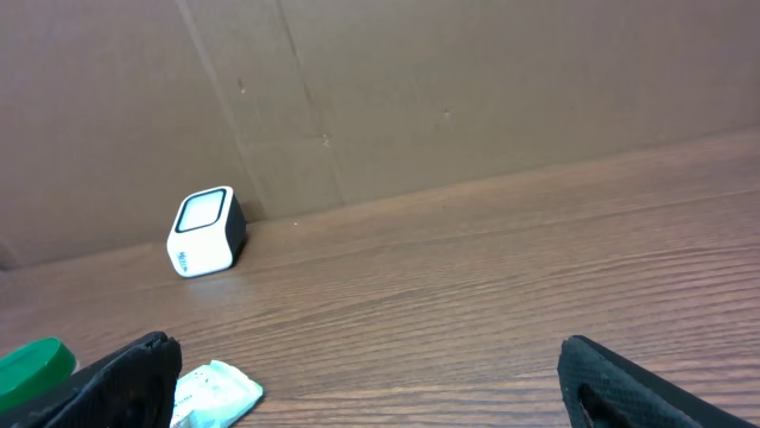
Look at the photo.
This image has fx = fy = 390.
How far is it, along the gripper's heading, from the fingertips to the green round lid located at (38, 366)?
15.7 cm
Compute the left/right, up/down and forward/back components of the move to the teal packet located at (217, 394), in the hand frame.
left by 13.3 cm, then down by 19.9 cm, then forward by 15.4 cm
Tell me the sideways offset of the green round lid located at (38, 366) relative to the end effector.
left by 27.6 cm
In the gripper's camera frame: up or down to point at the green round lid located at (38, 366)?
down
